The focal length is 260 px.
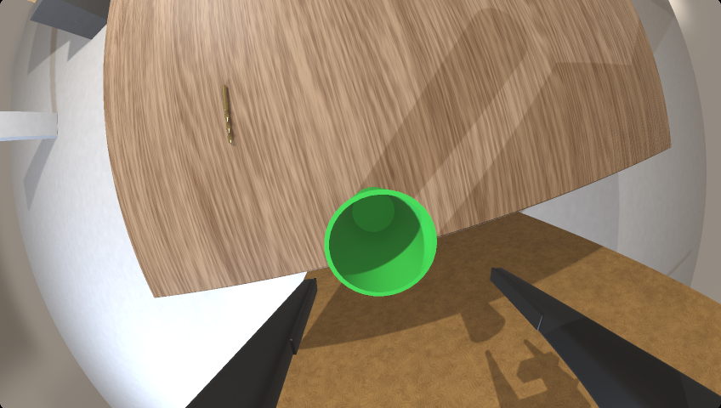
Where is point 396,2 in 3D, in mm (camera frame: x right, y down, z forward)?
(40, -225, 222)

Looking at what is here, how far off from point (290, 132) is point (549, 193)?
313 mm

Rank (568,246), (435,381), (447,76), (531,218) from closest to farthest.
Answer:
(447,76), (435,381), (568,246), (531,218)

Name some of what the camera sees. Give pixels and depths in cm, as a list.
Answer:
- cup [380,242]: 23.5 cm

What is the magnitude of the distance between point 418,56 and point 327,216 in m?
0.195

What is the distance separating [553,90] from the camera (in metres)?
0.236

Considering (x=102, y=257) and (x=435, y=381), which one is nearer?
(x=435, y=381)

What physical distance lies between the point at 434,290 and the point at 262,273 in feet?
1.876

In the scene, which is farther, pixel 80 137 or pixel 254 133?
pixel 80 137

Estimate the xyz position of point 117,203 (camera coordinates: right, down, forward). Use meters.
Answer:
(-1.497, -0.003, 1.080)

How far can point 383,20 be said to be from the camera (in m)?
0.227

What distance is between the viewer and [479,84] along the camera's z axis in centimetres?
23.8

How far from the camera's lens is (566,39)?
221 millimetres

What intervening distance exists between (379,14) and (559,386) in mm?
595

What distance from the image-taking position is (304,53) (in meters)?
0.234

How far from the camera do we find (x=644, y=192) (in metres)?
1.055

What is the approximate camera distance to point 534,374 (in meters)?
0.307

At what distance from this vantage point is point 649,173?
3.379ft
